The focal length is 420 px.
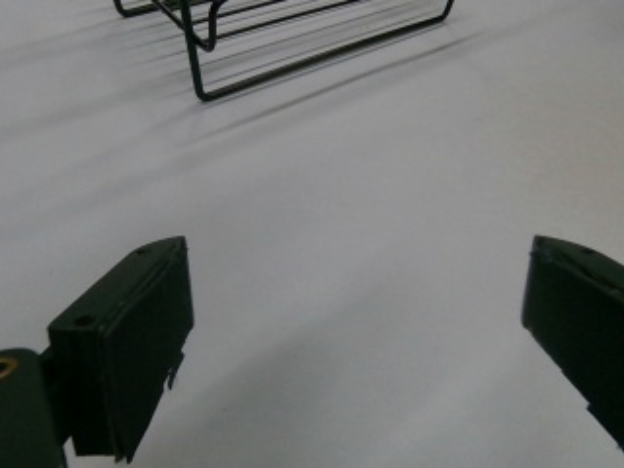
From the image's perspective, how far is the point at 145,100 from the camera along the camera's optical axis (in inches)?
8.72

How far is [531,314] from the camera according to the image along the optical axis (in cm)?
9.3

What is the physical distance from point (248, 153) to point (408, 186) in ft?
0.254

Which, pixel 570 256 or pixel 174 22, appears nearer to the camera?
pixel 570 256

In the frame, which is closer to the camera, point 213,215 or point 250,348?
point 250,348

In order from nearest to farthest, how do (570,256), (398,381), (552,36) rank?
(570,256) → (398,381) → (552,36)

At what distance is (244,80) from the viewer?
0.237 meters

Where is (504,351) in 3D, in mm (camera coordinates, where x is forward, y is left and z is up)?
(150, -68, -42)

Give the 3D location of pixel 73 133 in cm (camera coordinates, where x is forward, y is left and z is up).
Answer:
(20.2, 11.5, 4.8)

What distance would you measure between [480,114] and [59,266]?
8.69 inches

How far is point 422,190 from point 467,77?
10.9cm

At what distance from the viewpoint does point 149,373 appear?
0.251ft

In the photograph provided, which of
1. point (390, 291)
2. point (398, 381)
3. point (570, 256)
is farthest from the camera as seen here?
point (390, 291)

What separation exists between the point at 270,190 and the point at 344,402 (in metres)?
0.096

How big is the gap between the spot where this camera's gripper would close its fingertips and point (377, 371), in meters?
0.050

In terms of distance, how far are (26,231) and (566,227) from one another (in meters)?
0.229

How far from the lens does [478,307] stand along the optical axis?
16.1 cm

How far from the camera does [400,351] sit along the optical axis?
14.7cm

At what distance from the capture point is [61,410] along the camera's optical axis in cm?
6.4

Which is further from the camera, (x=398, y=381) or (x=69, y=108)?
(x=69, y=108)

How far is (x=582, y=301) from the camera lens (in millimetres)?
79

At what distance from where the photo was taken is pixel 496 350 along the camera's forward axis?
0.150 meters

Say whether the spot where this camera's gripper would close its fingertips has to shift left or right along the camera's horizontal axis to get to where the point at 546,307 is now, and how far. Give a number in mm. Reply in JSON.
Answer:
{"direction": "right", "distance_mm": 40}

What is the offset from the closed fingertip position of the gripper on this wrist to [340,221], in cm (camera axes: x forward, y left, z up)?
(6.8, -0.2, 1.3)

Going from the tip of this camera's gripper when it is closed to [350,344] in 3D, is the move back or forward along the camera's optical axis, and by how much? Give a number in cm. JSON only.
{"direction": "forward", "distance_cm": 3.4}

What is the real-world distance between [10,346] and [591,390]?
16.2cm

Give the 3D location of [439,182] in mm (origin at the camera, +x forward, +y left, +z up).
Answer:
(201, -61, 25)
